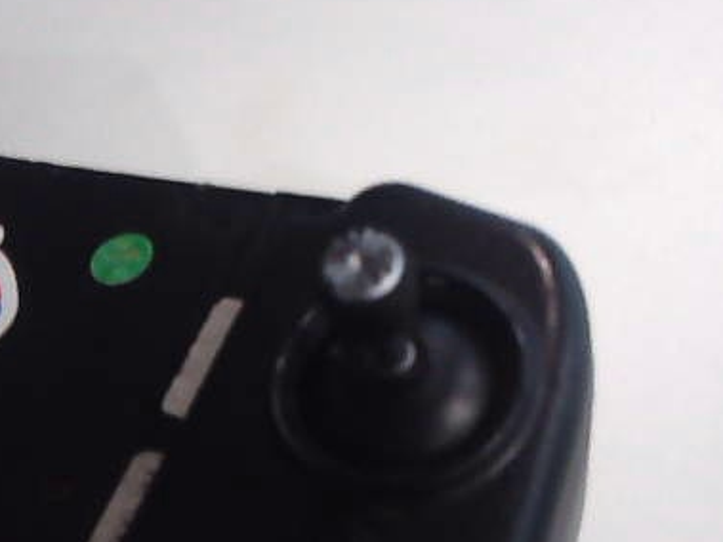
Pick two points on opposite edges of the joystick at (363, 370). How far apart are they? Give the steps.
True size: about 1.9 cm
Opposite edges: (305, 417), (438, 311)
Size in pixels = sqrt((438 - 305)^2 + (417 - 311)^2) = 170 px
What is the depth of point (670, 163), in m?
0.15
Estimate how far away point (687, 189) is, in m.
0.15
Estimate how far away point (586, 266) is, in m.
0.14
